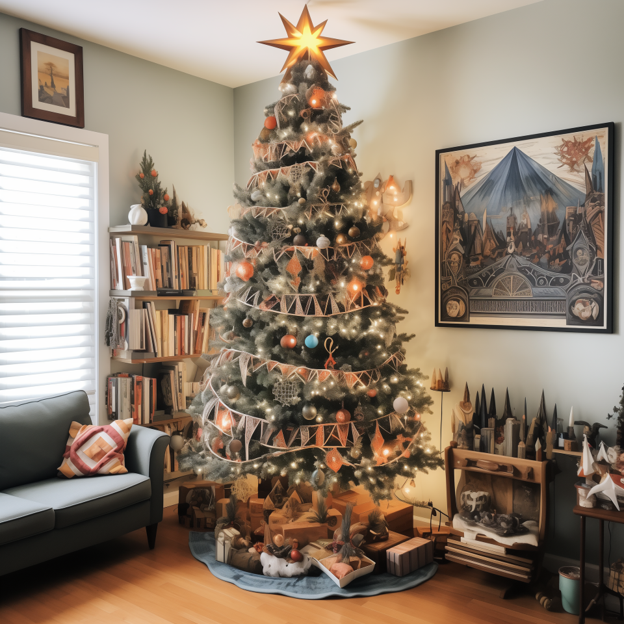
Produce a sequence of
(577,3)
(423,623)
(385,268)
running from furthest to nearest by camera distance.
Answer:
(385,268), (577,3), (423,623)

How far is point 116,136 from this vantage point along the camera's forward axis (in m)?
3.71

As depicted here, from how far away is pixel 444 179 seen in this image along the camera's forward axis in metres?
3.37

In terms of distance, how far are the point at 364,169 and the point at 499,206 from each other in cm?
98

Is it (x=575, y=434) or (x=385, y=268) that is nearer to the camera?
(x=575, y=434)

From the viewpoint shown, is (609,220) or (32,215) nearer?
(609,220)

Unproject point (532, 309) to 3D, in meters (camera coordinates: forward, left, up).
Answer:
(3.06, -1.20, 0.01)

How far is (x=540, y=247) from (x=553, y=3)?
50.1 inches

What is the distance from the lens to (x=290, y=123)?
124 inches

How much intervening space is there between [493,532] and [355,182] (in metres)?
1.93

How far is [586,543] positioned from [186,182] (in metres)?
3.41

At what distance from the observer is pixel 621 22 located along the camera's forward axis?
2.76 m

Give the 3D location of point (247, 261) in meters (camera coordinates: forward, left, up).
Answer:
(3.07, 0.35, 0.27)

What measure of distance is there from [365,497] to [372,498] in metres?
0.45

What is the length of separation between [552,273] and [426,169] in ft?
3.29

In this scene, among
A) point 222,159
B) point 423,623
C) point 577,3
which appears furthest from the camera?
point 222,159

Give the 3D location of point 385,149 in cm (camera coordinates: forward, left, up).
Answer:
(364, -48, 105)

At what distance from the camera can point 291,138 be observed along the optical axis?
311 centimetres

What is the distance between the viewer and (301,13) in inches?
123

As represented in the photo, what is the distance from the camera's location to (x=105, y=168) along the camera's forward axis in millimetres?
3615

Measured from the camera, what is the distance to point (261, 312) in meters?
3.00

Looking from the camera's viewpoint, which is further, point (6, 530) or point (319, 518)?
point (319, 518)

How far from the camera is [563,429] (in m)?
2.94
